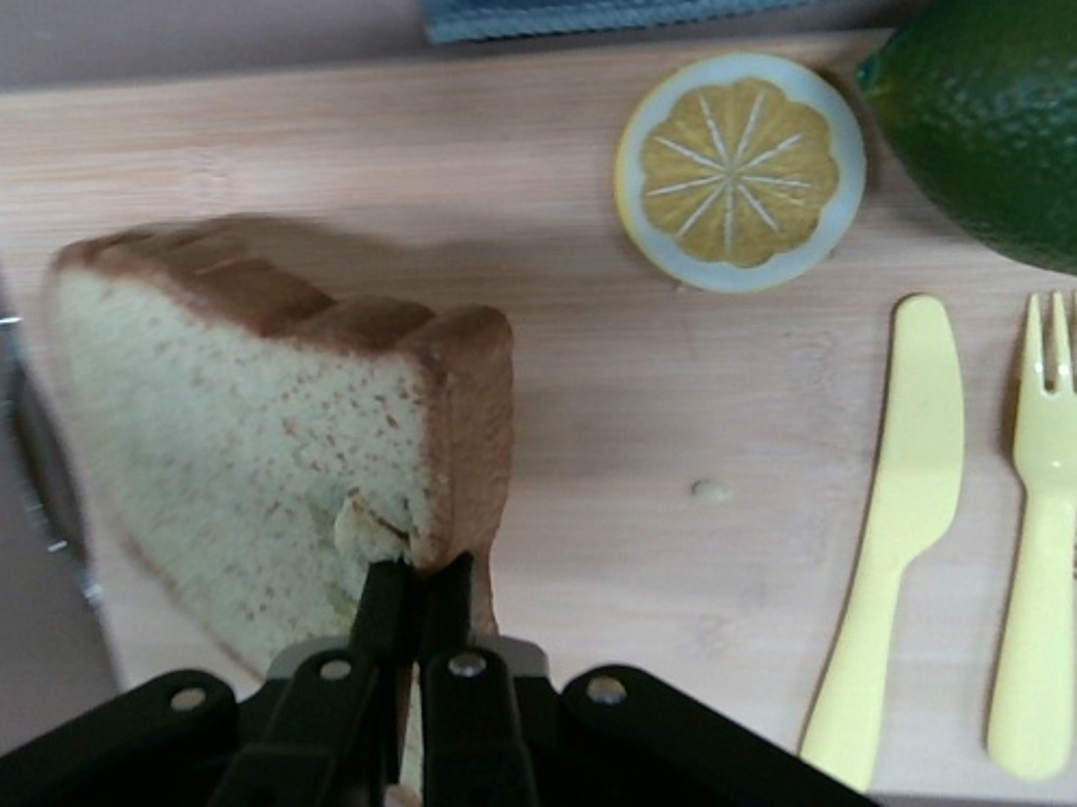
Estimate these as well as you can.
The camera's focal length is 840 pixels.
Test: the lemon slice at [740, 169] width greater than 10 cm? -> No
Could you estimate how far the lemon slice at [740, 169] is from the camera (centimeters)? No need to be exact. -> 20
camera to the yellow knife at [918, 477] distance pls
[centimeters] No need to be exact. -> 23
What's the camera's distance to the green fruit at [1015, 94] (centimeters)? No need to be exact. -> 14
